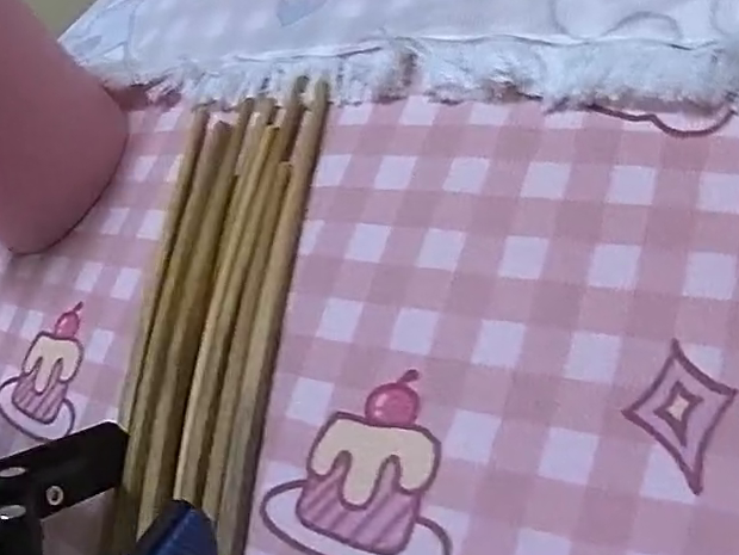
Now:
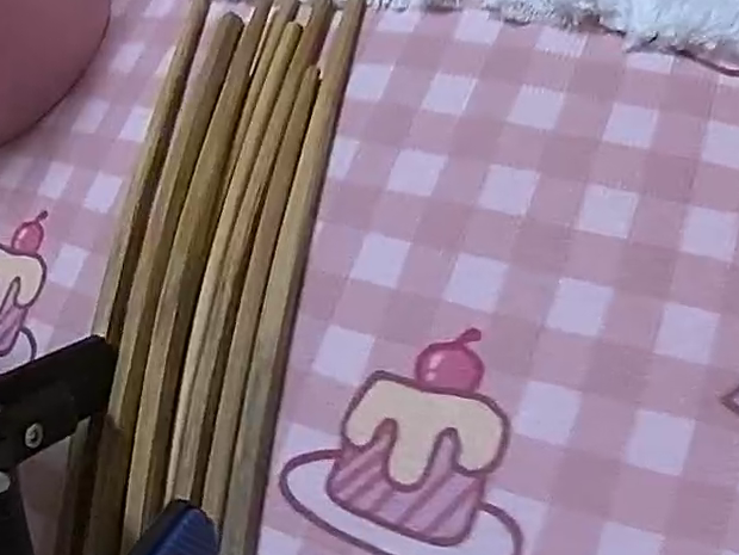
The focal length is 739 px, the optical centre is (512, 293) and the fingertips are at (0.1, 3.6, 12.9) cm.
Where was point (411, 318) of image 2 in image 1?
[363, 366]
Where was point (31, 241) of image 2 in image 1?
[70, 328]
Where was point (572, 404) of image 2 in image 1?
[493, 427]
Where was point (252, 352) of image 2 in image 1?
[237, 403]
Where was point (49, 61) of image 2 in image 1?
[77, 175]
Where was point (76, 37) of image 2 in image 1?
[100, 153]
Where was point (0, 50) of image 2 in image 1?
[35, 169]
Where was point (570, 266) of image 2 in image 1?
[492, 309]
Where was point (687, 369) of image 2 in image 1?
[593, 389]
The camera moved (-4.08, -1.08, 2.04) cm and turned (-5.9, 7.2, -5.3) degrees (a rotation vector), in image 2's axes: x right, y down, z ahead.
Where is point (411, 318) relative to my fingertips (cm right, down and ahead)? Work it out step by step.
Same point in image 1: (363, 366)
Lens distortion: small
Without the rotation = (363, 366) rotated by (5.9, -7.2, 5.3) degrees = (261, 272)
Shift in x = 261 - 411 = -150 px
Pixels from centre = 261 - 512 = -251 px
Depth = (focal length * move right - pixels from centre * move ahead) / shift = (739 * (-4.08) - (-251) * 2.04) / (-150) = (-3015.12 - (-512.04)) / (-150) = -2503.08 / (-150) = 16.7 cm
Right of the camera = (x - centre x) * depth / focal length = (411 - 512) * 16.7 / 739 = -2.3 cm
Down from the camera = (y - centre y) * depth / focal length = (318 - 293) * 16.7 / 739 = 0.6 cm
From the fingertips = (right, down, depth) - fingertips = (-2.3, 0.6, 16.7) - (0.1, 3.6, 12.9) = (-2.4, -3.0, 3.8) cm
Is that point where the fingertips would close? no
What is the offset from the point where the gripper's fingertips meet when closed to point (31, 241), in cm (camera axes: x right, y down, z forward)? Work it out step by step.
Same point in image 1: (70, 328)
Lens distortion: large, but it has little effect on this depth
Without the rotation = (70, 328) rotated by (5.9, -7.2, 5.3) degrees = (-67, 202)
Shift in x = -67 - 31 = -98 px
Pixels from centre = -67 - 512 = -579 px
Depth = (focal length * move right - pixels from centre * move ahead) / shift = (739 * (-4.08) - (-579) * 2.04) / (-98) = (-3015.12 - (-1181.16)) / (-98) = -1833.96 / (-98) = 18.7 cm
Right of the camera ~ -14.4 cm
Down from the camera ~ -1.6 cm
From the fingertips = (right, down, depth) - fingertips = (-14.4, -1.6, 18.7) - (0.1, 3.6, 12.9) = (-14.5, -5.2, 5.8) cm
Is that point where the fingertips would close? no
